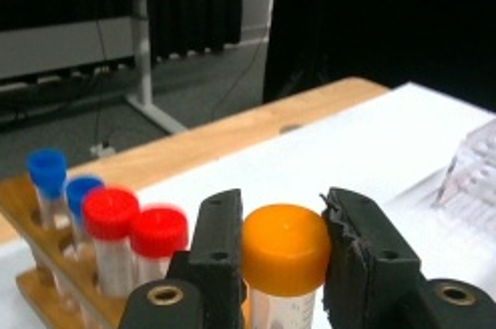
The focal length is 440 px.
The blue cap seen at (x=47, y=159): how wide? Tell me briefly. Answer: 0.015 m
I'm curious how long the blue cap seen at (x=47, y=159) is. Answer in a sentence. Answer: It comes to about 0.023 m.
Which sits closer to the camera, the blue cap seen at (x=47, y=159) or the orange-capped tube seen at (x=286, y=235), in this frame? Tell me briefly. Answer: The orange-capped tube, by the look of it.
